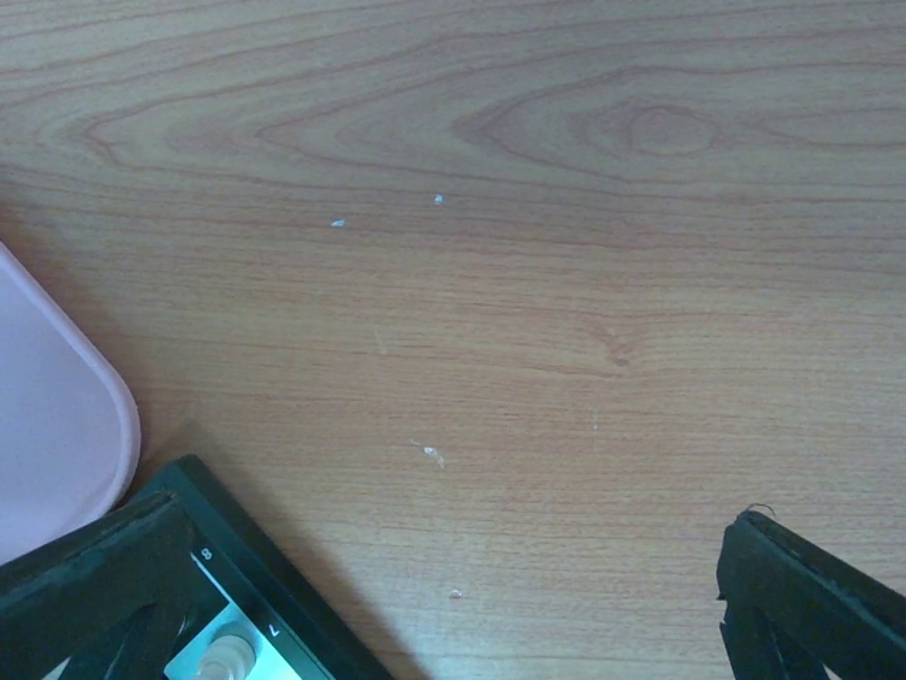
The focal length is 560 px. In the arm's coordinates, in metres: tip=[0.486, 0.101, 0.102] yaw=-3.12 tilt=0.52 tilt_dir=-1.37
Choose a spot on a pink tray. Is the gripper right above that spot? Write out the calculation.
Pink tray: pixel (67, 407)
Where the gripper would land: (488, 459)
Offset right in the picture ≈ -0.151 m
Offset up in the picture ≈ 0.014 m
Picture right, in the arm's axes = (cos(yaw), sin(yaw)) = (cos(-3.12), sin(-3.12)) = (-1.000, -0.022)
Picture up, in the arm's axes = (-sin(yaw), cos(yaw)) = (0.022, -1.000)
Move = offset right * picture right + offset up * picture up = -0.151 * (-1.000, -0.022) + 0.014 * (0.022, -1.000) = (0.151, -0.011) m
New position = tip + move = (0.486, 0.101) + (0.151, -0.011) = (0.637, 0.090) m
Distance to move = sqrt(0.151^2 + (-0.011)^2) = 0.151 m
Lined up (within 0.02 m)? 0.151 >= 0.02, so no
